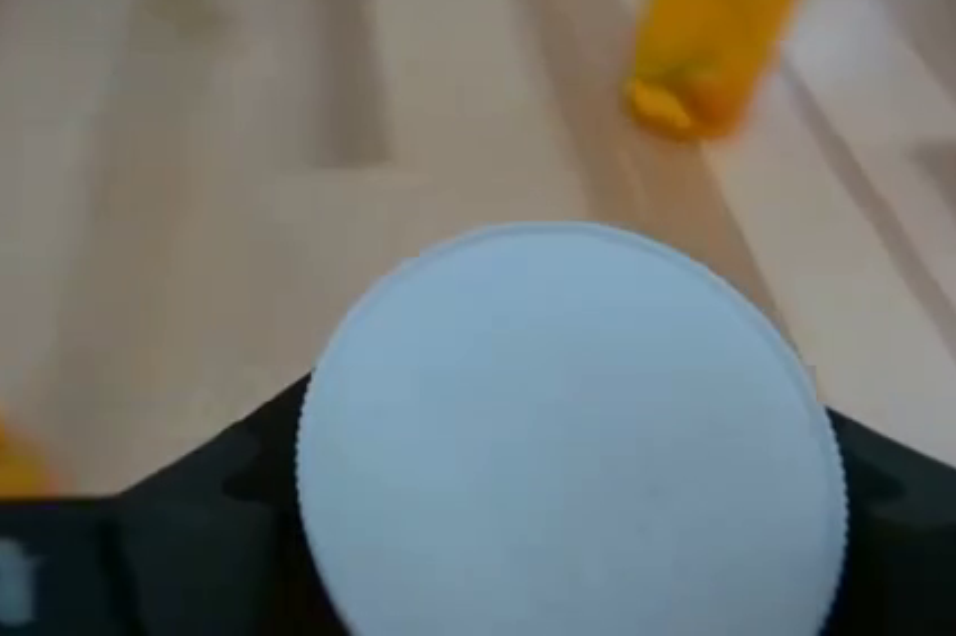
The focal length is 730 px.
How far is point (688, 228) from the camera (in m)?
0.200
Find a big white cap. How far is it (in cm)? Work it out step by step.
Location: (569, 463)
Edge pixels: (301, 429), (830, 429)
Size in the image = 830 - 301 = 529 px
Real size ≈ 4.6 cm
Distance from the camera = focal length * real size / size in the image = 730 * 4.6 / 529 = 6.3 cm
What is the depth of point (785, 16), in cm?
19.3
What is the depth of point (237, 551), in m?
0.054
